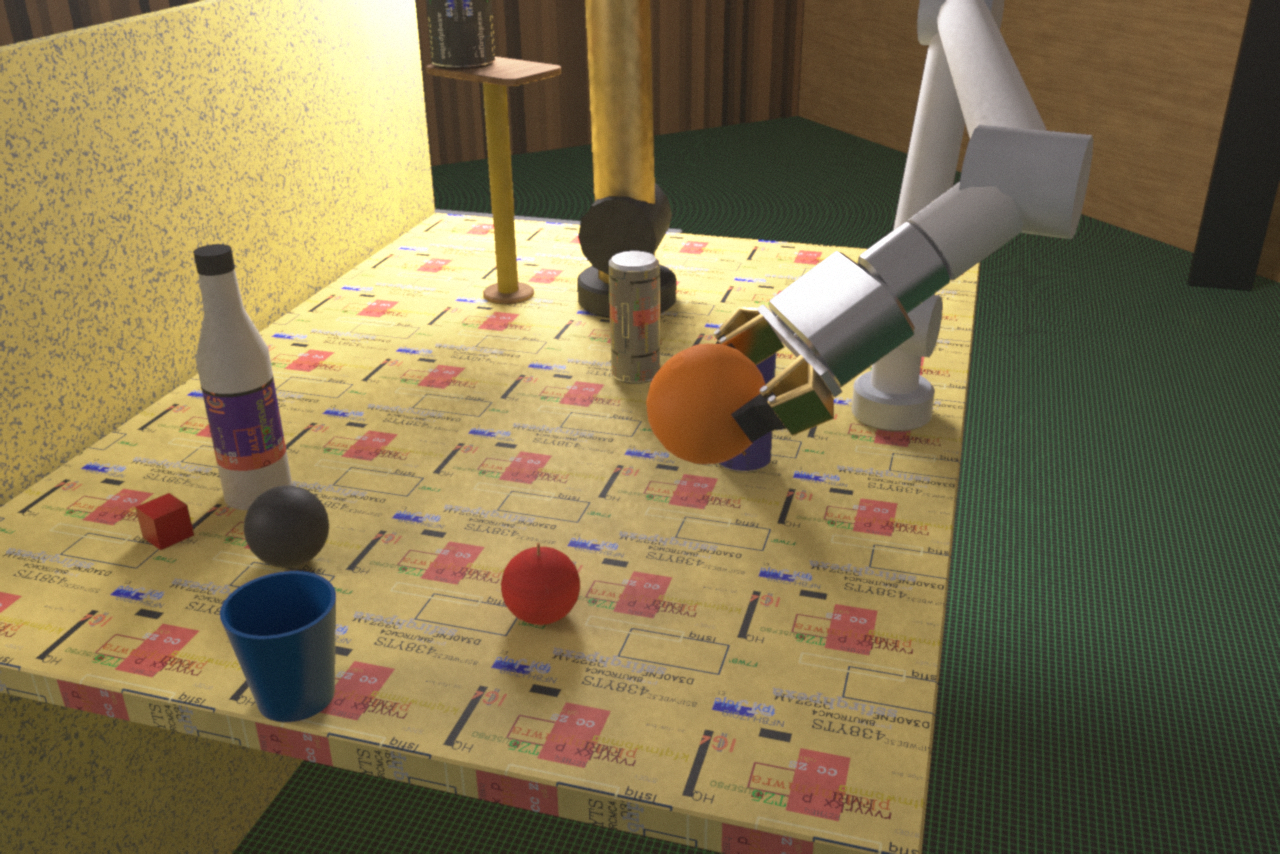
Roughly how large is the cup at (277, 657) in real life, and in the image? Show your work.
Physical size ≈ 9.9 cm
Edge pixels: (277, 573), (277, 721)
Size in the image = 721 - 573 = 148 px
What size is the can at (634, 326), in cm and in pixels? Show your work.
Physical size ≈ 14.0 cm
Edge pixels: (634, 252), (634, 383)
Size in the image = 383 - 252 = 131 px
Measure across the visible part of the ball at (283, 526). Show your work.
Physical size ≈ 6.5 cm
Edge pixels: (244, 526), (329, 526)
Size in the image = 329 - 244 = 85 px
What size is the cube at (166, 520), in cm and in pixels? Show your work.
Physical size ≈ 4.1 cm
Edge pixels: (141, 531), (188, 511)
Size in the image = √((188 - 141)² + (531 - 511)²) = 51 px
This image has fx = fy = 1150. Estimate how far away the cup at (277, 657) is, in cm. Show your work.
Depth = focal length × physical size / size in the image = 1150 × 9.9 / 148 = 76.9 cm
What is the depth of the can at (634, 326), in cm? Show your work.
Depth = focal length × physical size / size in the image = 1150 × 14.0 / 131 = 122.9 cm
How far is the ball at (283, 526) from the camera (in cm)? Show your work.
Depth = focal length × physical size / size in the image = 1150 × 6.5 / 85 = 87.9 cm
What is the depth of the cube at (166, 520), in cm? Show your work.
Depth = focal length × physical size / size in the image = 1150 × 4.1 / 51 = 92.5 cm
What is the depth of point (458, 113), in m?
4.375
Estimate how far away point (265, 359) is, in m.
0.982
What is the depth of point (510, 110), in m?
4.465
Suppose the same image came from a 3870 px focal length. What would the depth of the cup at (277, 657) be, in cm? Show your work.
Depth = focal length × physical size / size in the image = 3870 × 9.9 / 148 = 258.9 cm
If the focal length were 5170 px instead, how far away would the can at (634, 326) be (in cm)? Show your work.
Depth = focal length × physical size / size in the image = 5170 × 14.0 / 131 = 552.5 cm
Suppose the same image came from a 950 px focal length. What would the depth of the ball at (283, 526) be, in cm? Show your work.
Depth = focal length × physical size / size in the image = 950 × 6.5 / 85 = 72.6 cm
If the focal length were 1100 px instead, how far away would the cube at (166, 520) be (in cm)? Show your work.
Depth = focal length × physical size / size in the image = 1100 × 4.1 / 51 = 88.4 cm
